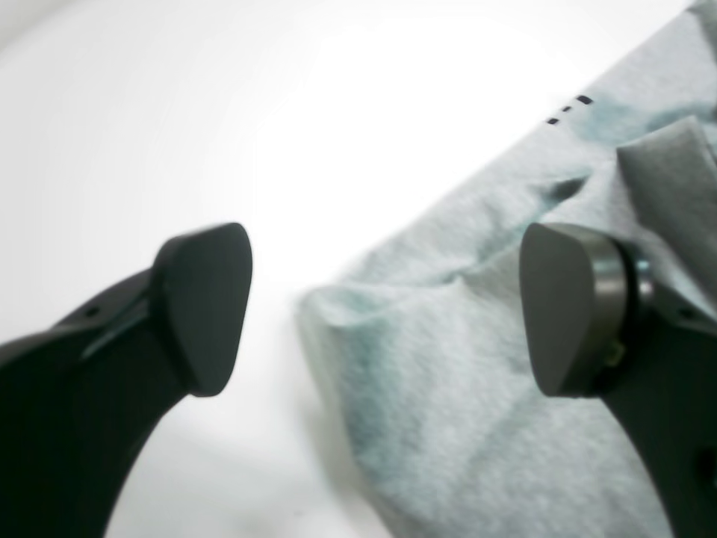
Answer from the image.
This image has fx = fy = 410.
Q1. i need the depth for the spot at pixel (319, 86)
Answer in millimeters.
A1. Roughly 314 mm.

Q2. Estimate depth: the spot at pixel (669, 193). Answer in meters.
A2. That's 0.185 m.

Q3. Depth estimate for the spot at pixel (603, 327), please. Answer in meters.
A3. That's 0.068 m.

